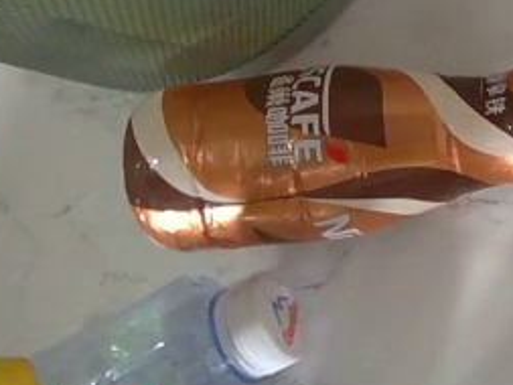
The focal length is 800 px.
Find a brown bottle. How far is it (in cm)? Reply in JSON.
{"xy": [315, 152], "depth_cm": 24.7}
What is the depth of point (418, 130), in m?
0.24
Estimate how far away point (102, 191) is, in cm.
34.9
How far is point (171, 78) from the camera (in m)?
0.30
